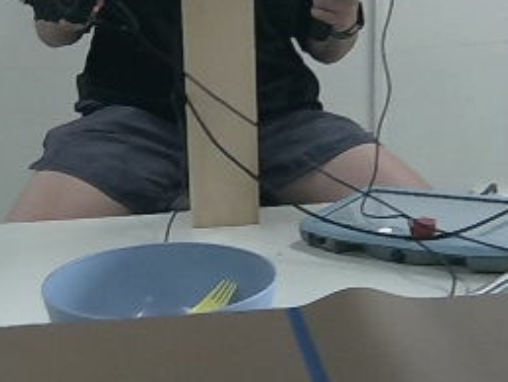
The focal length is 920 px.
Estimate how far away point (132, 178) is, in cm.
144.9
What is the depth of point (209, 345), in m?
0.60
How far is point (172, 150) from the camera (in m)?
1.50
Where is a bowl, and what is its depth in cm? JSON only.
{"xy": [150, 278], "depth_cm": 83.6}
